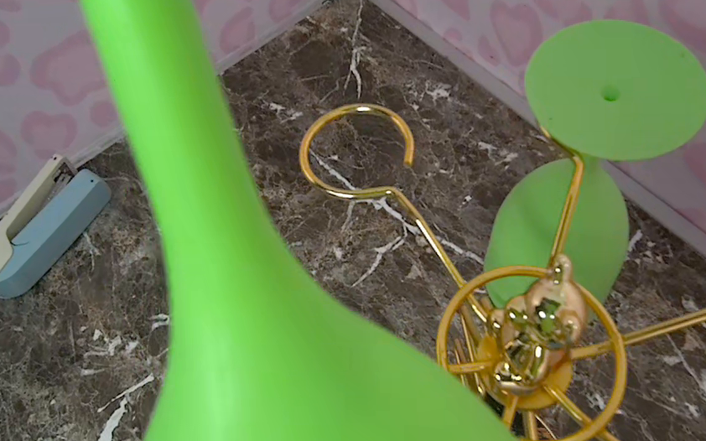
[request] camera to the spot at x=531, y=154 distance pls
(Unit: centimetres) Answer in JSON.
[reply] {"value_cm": 61.4}
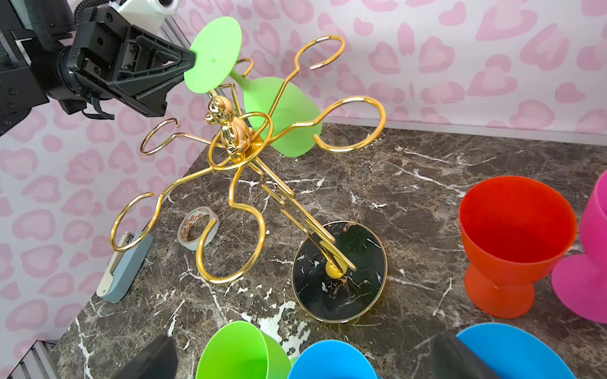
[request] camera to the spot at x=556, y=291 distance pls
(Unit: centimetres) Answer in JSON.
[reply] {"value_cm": 34.5}
